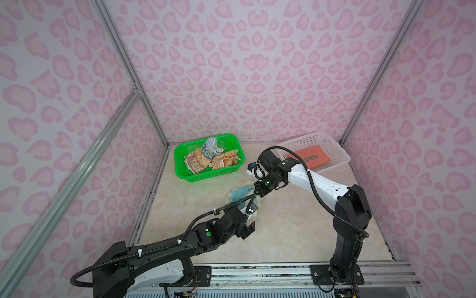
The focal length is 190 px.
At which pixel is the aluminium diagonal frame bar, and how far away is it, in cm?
(133, 100), 87.2 cm
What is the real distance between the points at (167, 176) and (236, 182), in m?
0.405
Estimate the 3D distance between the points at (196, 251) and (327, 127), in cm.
104.2
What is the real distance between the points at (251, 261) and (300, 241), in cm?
23.9
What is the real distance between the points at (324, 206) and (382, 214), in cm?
69.7
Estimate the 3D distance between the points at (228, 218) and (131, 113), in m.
0.759
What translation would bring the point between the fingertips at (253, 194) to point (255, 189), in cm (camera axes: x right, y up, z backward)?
0.1, 4.1, 10.3
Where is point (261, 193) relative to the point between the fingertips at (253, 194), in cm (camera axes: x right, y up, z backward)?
2.5, 2.6, 11.4
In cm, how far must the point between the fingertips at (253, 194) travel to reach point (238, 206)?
14.0
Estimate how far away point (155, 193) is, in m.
1.022
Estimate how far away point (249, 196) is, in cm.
54.9
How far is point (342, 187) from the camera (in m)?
0.515
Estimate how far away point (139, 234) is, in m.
0.884
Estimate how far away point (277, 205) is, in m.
0.946
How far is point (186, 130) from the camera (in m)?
1.192
